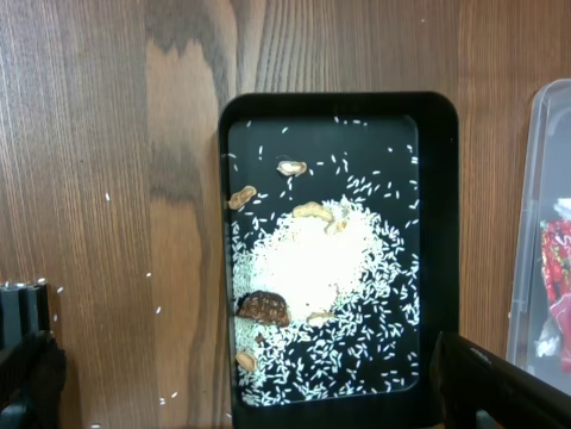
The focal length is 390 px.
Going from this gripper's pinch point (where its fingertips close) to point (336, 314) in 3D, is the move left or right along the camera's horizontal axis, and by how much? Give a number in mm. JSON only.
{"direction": "right", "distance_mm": 54}

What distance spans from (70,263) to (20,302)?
0.045m

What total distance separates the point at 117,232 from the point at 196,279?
0.249ft

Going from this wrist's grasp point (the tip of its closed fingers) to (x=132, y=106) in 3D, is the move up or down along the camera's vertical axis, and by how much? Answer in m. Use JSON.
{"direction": "up", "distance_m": 0.121}

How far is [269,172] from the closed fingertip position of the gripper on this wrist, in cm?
23.9

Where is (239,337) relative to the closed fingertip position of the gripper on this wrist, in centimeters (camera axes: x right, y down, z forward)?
(-2.9, 7.1, 23.2)

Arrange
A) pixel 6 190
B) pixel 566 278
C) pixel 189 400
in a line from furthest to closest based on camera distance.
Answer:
pixel 566 278
pixel 189 400
pixel 6 190

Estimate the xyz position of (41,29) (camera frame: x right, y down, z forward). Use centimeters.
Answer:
(-19.1, -14.5, 28.2)

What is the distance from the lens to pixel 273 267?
0.328m

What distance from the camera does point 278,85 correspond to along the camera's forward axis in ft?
1.063

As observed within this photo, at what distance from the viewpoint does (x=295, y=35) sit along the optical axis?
32.5 centimetres

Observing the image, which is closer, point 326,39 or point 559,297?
point 326,39

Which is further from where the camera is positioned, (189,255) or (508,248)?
(508,248)

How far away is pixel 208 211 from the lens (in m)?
0.319

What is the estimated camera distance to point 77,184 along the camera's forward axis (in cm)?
29.5

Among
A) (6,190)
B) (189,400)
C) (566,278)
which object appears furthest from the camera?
(566,278)

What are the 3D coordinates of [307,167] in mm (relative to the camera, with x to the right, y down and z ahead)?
(18, -40, 330)

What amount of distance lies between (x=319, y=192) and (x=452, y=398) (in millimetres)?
251

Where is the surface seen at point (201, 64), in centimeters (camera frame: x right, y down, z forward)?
(-6.9, -12.2, 31.0)

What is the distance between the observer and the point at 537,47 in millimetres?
372

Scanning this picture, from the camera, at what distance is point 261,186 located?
0.322 meters

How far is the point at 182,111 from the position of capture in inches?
12.17

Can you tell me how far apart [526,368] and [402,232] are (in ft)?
0.588

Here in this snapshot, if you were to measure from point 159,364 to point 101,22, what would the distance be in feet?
0.929

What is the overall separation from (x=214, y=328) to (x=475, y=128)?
292 millimetres

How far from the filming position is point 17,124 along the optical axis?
283 mm
